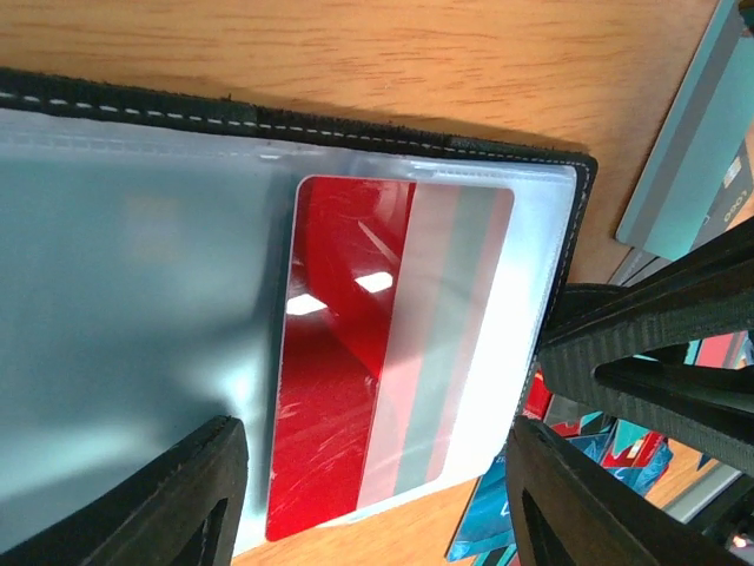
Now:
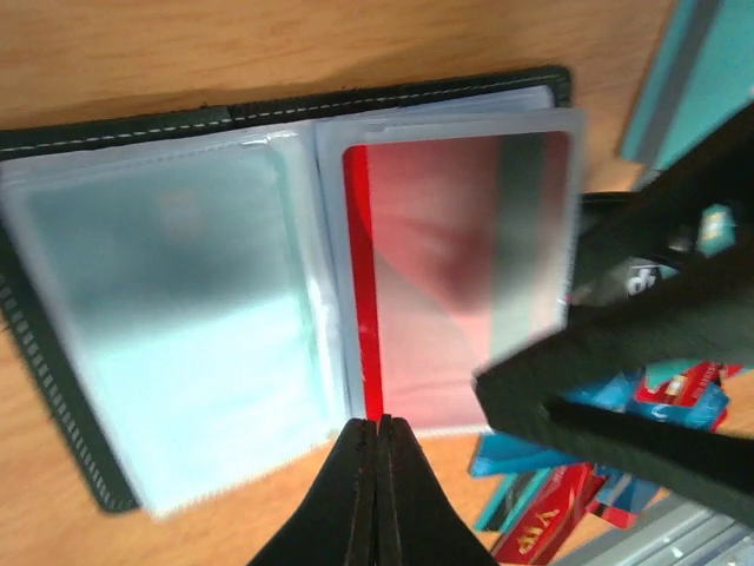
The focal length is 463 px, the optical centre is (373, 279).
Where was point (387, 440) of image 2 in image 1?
on the gripper
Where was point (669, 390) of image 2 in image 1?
[630, 454]
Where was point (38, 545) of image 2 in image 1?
out of view
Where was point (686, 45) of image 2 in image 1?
[679, 136]
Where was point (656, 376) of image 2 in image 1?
[621, 443]
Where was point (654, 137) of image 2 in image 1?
[645, 220]
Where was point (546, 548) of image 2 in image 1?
out of view
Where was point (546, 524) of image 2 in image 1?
out of view
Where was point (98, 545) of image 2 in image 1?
out of view
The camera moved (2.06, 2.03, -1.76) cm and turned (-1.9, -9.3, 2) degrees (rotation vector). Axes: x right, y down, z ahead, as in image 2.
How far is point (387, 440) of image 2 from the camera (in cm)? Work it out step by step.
Same point in image 1: it moves with the camera, so can't triangulate
Depth by eye ≈ 8.2 cm
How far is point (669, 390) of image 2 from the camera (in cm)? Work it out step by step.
Same point in image 1: (630, 454)
Lens distortion: small
Corrected for the turn = (630, 454) rotated by (1.9, 9.3, -2) degrees = (742, 444)
Disparity in x = 742 − 669 = 73 px
Pixels from centre = 742 − 373 = 369 px
Depth = (focal length × move right − pixels from centre × move ahead) / disparity = (463 × 2.06 − 369 × (-1.76)) / 73 = (953.78 − (-649.44)) / 73 = 1603.22 / 73 = 22.0 cm
